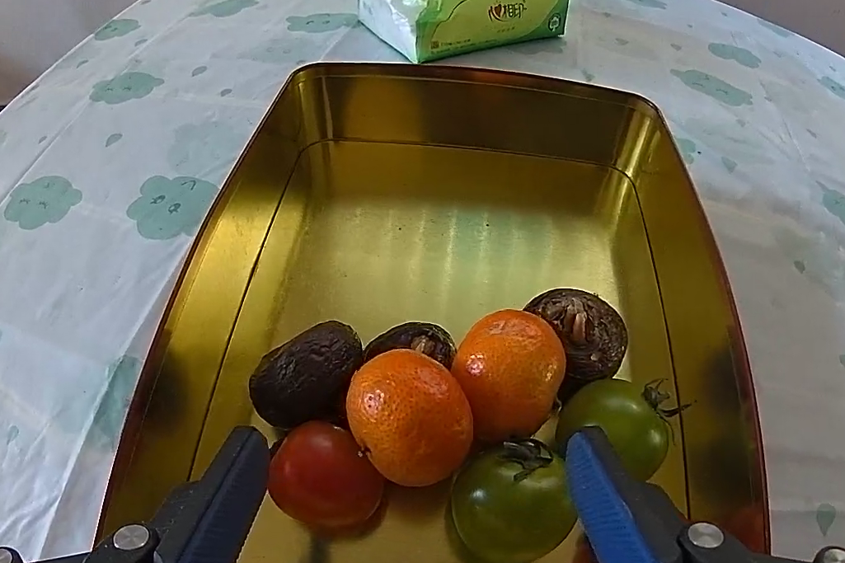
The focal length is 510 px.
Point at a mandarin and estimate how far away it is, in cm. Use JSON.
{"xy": [409, 412], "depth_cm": 13.1}
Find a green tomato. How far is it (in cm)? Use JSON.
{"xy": [615, 405], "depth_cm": 14.4}
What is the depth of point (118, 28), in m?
0.39
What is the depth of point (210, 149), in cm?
26.3
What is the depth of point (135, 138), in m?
0.27
